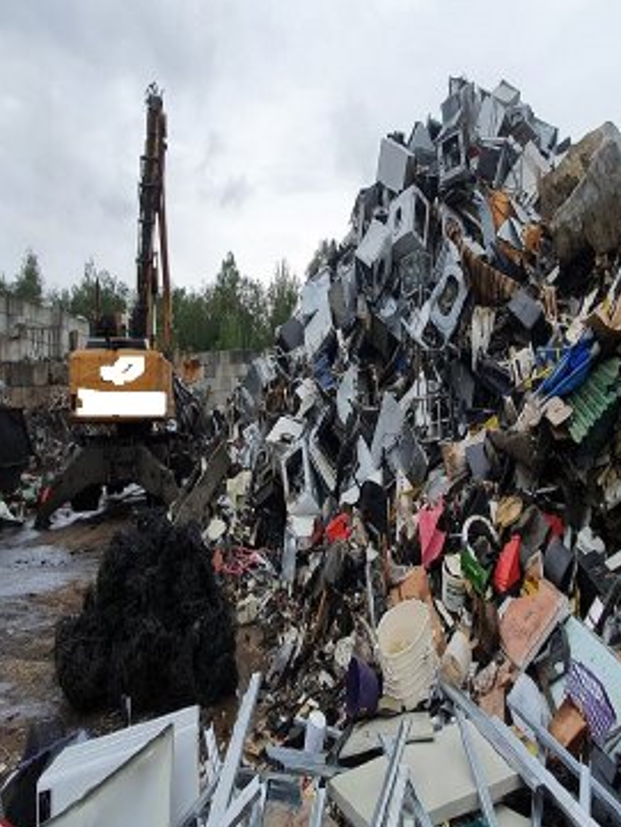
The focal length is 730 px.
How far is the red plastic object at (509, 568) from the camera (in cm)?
376.2
